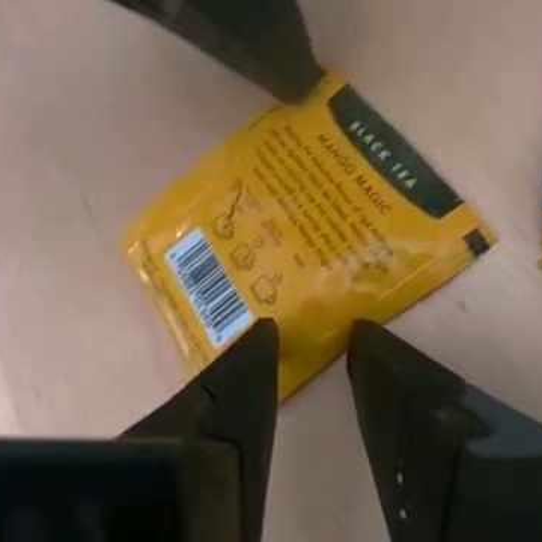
Before grasping the barcode located at (205,286), what lateral and vertical alignment move is needed in mm?
left 27; up 9

How much reach is still needed along the approach axis to get level with the barcode located at (205,286) in mm?
18

